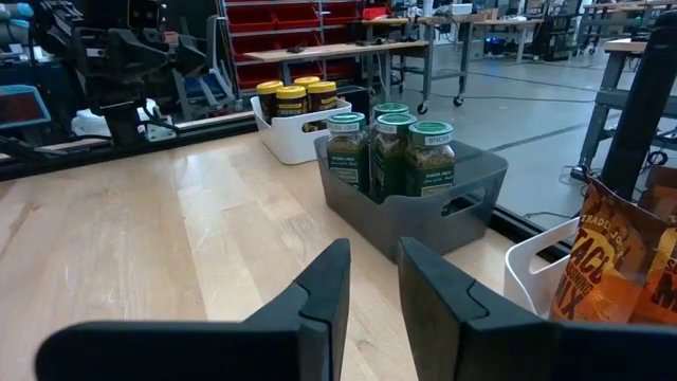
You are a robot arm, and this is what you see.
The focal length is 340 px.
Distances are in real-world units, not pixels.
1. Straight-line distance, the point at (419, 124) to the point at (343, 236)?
15 centimetres.
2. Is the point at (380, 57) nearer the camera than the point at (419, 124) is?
Nope.
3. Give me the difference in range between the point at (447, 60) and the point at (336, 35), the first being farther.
83 centimetres.
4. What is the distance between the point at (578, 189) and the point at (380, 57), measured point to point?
257 centimetres.
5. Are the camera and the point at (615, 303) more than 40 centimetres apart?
Nope.
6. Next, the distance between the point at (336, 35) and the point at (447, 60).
172 centimetres.
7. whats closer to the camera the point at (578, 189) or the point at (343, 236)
The point at (343, 236).
